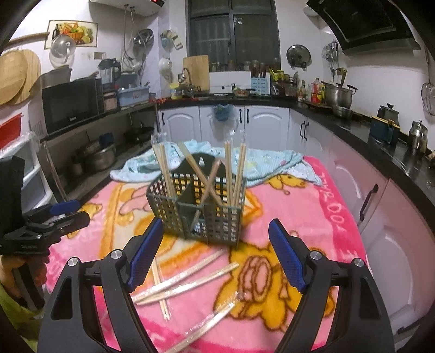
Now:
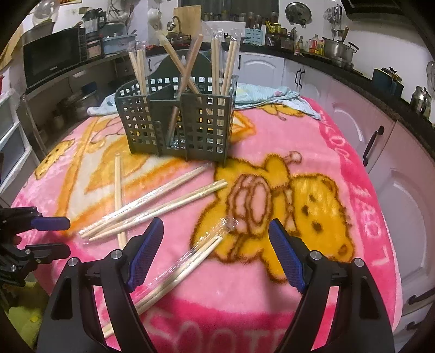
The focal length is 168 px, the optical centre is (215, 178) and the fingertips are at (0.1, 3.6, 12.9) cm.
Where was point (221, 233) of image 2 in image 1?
[234, 301]
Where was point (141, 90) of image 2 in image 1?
[168, 191]
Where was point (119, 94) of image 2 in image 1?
[150, 190]
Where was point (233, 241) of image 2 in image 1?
[242, 306]
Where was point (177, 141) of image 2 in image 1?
[199, 229]
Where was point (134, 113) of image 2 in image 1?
[164, 208]
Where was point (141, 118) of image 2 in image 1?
[170, 213]
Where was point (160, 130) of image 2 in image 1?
[186, 223]
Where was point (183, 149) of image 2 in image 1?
[205, 237]
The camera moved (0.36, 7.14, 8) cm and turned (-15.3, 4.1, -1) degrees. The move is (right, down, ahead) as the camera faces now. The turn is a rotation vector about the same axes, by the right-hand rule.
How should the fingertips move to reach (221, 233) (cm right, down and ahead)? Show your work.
Same point in image 1: (234, 301)
Lens distortion: too large to triangulate
Depth: about 17.2 cm
Right of the camera: about 0.6 cm
Down from the camera: about 5.9 cm
From the fingertips = (right, down, depth) - fingertips = (0.6, 5.9, 17.2) - (0.1, 3.6, 12.9) = (0.5, 2.3, 4.3) cm
Between the fingers? no
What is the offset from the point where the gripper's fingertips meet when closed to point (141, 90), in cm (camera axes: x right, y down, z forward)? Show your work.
Same point in image 1: (168, 191)
Lens distortion: too large to triangulate
Depth: about 23.2 cm
Right of the camera: about -12.4 cm
Down from the camera: about -14.6 cm
From the fingertips = (right, down, depth) - fingertips = (-12.4, -14.6, 23.2) - (0.1, 3.6, 12.9) = (-12.5, -18.2, 10.3) cm
Between the fingers? no
